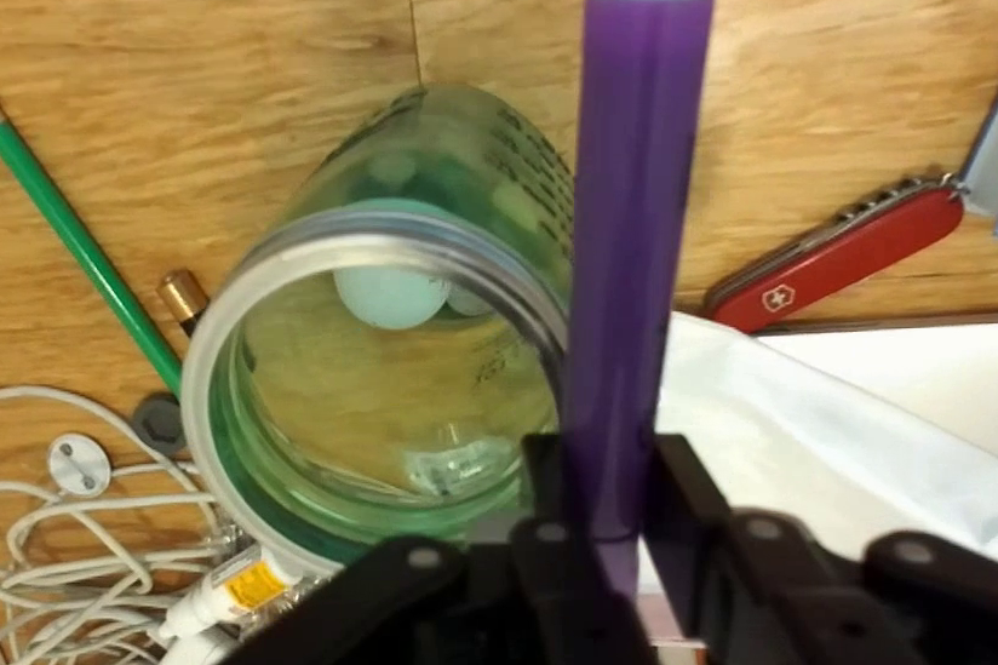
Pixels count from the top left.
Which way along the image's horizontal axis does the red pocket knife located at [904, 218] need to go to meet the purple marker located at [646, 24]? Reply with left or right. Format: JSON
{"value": "left"}
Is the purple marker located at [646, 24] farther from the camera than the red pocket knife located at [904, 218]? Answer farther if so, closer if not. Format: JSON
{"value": "closer"}
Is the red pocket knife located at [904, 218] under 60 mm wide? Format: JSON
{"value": true}
